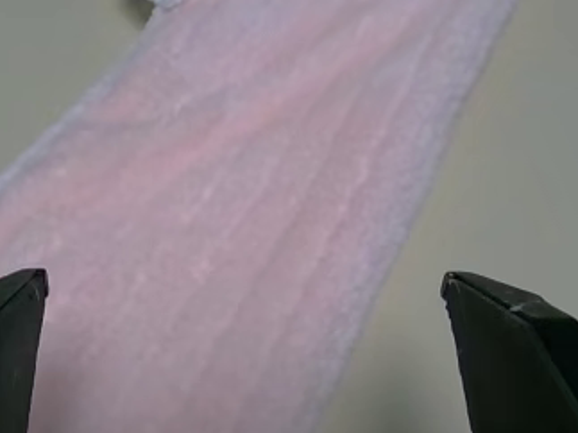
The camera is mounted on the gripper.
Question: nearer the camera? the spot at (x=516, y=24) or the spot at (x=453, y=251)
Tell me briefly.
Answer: That would be the spot at (x=453, y=251).

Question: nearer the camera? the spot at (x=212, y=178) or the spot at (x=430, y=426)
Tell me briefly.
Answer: That would be the spot at (x=430, y=426).

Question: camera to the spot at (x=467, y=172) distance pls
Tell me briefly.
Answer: It's 210 millimeters away.

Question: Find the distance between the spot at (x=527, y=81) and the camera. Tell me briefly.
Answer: Around 229 millimeters.

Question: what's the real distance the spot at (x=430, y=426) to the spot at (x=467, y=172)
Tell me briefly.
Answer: My estimate is 76 millimeters.

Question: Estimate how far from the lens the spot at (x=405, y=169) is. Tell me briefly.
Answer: I'd say 207 millimeters.

